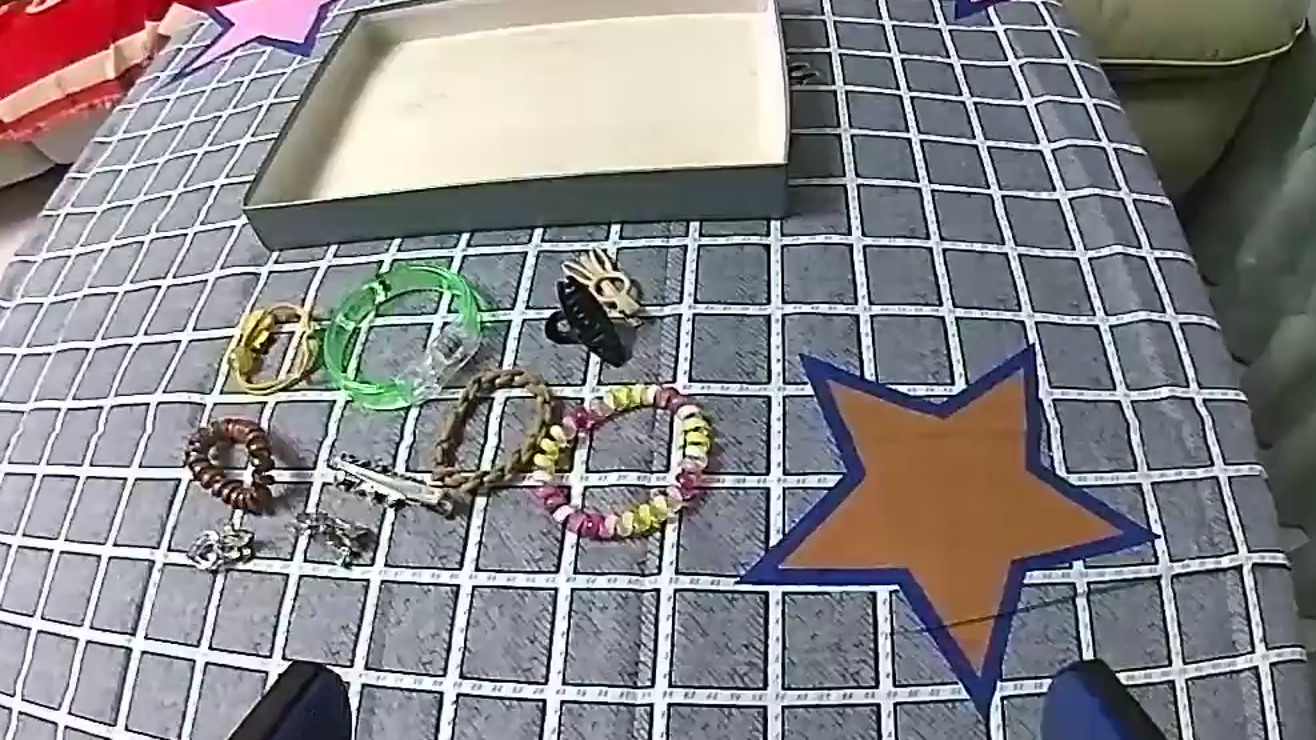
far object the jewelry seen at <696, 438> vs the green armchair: The green armchair
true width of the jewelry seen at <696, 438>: 0.073m
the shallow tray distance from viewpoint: 0.454m
